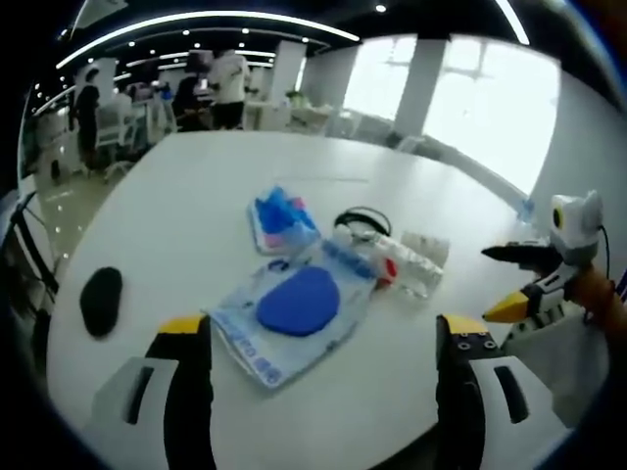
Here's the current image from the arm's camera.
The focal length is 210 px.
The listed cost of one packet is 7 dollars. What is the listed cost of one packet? 7 dollars
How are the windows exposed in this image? The windows are overexposed and appear almost entirely white.
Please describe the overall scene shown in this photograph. A wide-angle view shows a large white table in a bright indoor workspace, with several small items, including packets and a dark cable-like loop, gathered near its middle. Gripper jaws with yellow tips appear in the foreground, and another similar device is visible at the right. People and chairs can be seen in the background, with large windows along the right-hand wall.
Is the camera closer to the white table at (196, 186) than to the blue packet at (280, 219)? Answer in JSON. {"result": false}
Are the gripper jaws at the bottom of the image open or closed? Open
